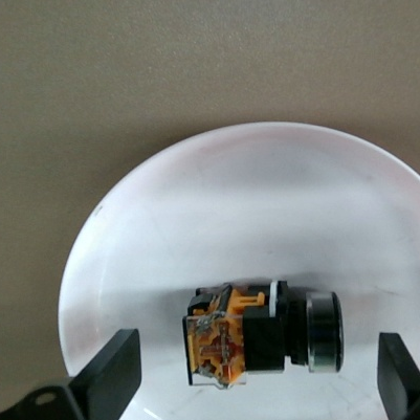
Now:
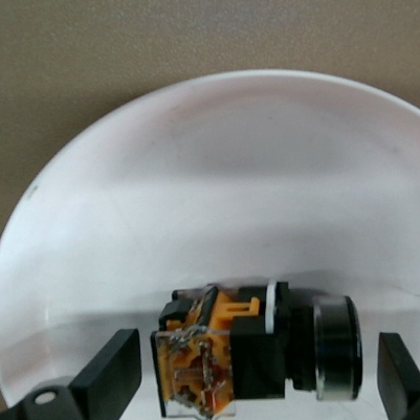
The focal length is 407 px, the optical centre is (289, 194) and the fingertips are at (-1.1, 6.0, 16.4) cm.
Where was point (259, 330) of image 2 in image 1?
[265, 315]
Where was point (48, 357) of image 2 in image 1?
[98, 339]
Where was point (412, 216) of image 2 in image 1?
[383, 229]
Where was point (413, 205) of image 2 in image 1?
[383, 221]
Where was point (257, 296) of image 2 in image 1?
[262, 291]
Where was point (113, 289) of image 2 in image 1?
[150, 286]
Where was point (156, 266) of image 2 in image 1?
[184, 268]
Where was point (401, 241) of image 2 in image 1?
[375, 248]
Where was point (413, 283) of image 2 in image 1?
[385, 282]
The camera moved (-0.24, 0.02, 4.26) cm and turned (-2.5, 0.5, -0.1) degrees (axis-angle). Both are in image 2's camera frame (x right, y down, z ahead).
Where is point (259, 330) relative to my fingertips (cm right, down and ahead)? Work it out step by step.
In image 1: (265, 315)
Lens distortion: small
With the camera's turn undone = (265, 315) rotated by (2.5, -0.5, 0.1) degrees = (262, 296)
Parallax in y = 296 - 330 = -34 px
Pixels from centre = 296 - 194 = 102 px
Depth = (focal length * move down - pixels from centre * move ahead) / parallax = (407 * 0.02 - 102 * 4.26) / (-34) = (8.14 - 434.52) / (-34) = -426.38 / (-34) = 12.5 cm
Right of the camera = (x - centre x) * depth / focal length = (259 - 289) * 12.5 / 407 = -0.9 cm
Down from the camera = (y - centre y) * depth / focal length = (330 - 194) * 12.5 / 407 = 4.2 cm
Offset = (right, down, depth) - fingertips = (-0.9, 4.2, 12.5) - (-1.1, 6.0, 16.4) = (0.2, -1.8, -3.9) cm
Would closing now pinch that exact spot? no
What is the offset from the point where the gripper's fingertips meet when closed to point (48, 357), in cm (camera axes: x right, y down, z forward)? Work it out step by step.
In image 1: (98, 339)
Lens distortion: small
With the camera's turn undone = (98, 339) rotated by (2.5, -0.5, 0.1) degrees = (96, 319)
Parallax in x = 96 - 48 = 48 px
Pixels from centre = 96 - 289 = -193 px
Depth = (focal length * move right - pixels from centre * move ahead) / parallax = (407 * (-0.24) - (-193) * 4.26) / 48 = (-97.68 - (-822.18)) / 48 = 724.5 / 48 = 15.1 cm
Right of the camera ~ -9.1 cm
Down from the camera ~ 6.1 cm
Offset = (right, down, depth) - fingertips = (-9.1, 6.1, 15.1) - (-1.1, 6.0, 16.4) = (-8.0, 0.1, -1.3) cm
Would closing now pinch that exact spot? no
